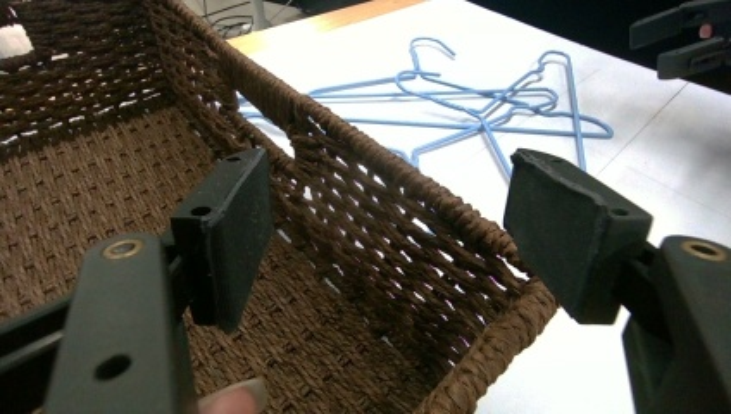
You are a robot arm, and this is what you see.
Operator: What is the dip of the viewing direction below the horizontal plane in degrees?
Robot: 47
